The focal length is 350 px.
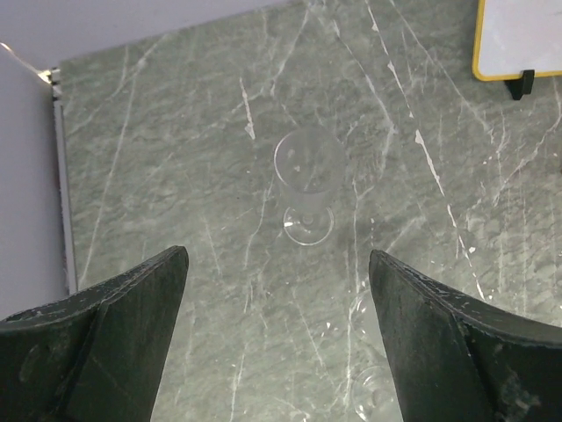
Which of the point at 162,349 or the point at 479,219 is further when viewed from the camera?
the point at 479,219

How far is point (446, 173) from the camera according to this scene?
0.46 meters

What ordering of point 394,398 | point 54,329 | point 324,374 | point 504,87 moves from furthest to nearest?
point 504,87 > point 324,374 > point 394,398 > point 54,329

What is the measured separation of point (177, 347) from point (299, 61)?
1.430ft

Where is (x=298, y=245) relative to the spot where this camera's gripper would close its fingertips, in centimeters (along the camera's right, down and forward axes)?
(2.2, 2.3, 30.0)

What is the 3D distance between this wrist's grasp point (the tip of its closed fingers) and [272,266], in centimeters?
29.9

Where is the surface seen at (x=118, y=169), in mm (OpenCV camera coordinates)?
(-234, -64, 495)

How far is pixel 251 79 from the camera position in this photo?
0.52m

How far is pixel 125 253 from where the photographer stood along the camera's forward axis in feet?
1.52

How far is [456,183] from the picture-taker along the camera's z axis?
454mm

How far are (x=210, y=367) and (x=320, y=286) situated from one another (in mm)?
167

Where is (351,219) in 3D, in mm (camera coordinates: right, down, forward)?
(94, 8, 453)

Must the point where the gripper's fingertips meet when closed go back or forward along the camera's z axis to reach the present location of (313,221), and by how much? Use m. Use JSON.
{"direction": "forward", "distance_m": 0.305}

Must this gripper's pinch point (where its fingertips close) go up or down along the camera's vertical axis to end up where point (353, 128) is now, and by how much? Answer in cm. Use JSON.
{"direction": "up", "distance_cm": 13.8}

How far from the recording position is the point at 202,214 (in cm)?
46.8

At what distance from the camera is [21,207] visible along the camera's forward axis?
44.5 cm

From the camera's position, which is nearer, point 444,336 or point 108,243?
point 444,336

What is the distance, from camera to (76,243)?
1.548 ft

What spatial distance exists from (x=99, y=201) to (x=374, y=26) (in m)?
0.48

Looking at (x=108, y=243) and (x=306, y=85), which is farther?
(x=306, y=85)

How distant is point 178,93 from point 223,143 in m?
0.11

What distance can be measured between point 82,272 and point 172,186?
166 mm

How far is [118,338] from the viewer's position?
8.8 centimetres

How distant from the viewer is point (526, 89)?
1.481 feet

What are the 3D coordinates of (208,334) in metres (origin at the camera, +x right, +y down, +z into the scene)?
(-0.090, 0.152, 0.429)

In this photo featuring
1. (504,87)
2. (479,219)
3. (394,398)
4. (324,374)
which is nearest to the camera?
(394,398)

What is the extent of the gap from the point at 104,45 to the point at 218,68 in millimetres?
193
